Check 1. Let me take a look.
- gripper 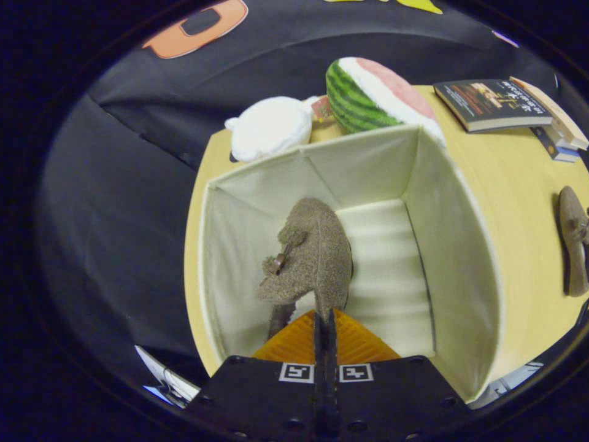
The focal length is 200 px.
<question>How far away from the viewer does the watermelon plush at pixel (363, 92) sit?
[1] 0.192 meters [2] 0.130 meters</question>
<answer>1</answer>
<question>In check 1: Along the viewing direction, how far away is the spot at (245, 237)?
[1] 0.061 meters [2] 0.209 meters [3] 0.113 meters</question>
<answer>2</answer>
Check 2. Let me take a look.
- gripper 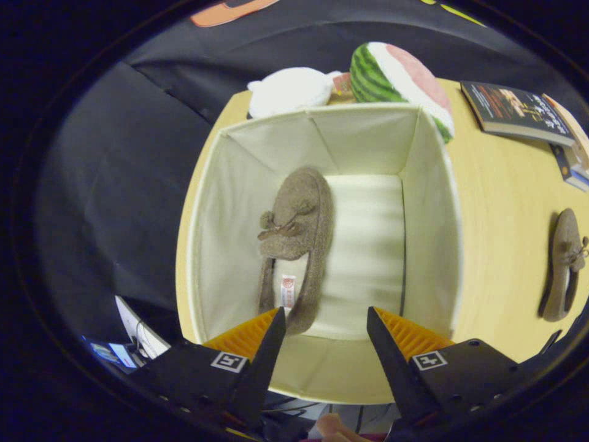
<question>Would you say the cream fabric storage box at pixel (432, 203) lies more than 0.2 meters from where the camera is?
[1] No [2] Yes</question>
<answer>1</answer>
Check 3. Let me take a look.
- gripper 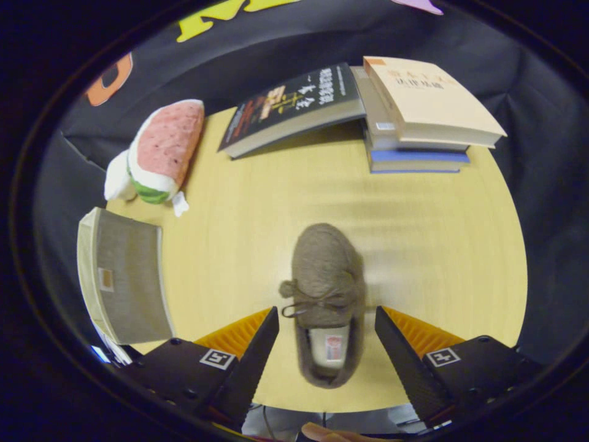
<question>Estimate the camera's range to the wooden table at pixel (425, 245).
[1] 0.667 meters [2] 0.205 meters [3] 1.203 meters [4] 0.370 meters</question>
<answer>2</answer>
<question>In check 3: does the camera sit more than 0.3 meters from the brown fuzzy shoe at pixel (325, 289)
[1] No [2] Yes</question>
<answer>1</answer>
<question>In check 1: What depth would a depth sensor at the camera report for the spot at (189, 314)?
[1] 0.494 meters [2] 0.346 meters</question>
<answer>2</answer>
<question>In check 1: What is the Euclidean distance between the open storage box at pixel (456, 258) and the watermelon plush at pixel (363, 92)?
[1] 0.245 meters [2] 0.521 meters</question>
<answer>1</answer>
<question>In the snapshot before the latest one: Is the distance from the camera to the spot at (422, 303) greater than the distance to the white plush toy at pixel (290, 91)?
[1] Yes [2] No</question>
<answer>2</answer>
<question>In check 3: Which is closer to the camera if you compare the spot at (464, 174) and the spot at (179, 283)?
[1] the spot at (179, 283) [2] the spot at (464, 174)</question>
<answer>2</answer>
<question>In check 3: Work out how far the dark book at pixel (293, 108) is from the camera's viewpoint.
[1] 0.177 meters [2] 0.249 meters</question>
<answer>2</answer>
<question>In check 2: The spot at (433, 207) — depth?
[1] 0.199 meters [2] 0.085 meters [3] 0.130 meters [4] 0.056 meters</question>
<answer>3</answer>
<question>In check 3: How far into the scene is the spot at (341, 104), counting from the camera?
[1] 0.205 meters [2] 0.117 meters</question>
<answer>1</answer>
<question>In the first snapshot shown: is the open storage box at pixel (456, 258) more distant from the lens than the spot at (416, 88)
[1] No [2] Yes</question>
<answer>1</answer>
